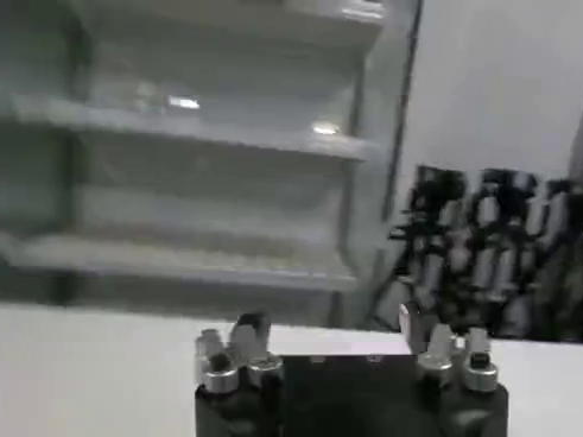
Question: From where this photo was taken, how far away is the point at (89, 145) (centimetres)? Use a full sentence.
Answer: In camera coordinates, the point at (89, 145) has a depth of 133 centimetres.

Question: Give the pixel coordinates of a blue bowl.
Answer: The camera can't see the blue bowl from here.

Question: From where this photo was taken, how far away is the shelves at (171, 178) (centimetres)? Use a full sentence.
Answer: The camera is separated from the shelves at (171, 178) by 136 centimetres.

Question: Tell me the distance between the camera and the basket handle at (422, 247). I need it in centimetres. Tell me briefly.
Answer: The camera can't see the basket handle from here.

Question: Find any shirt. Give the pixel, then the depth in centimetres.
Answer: I don't see the shirt anywhere in the frame.

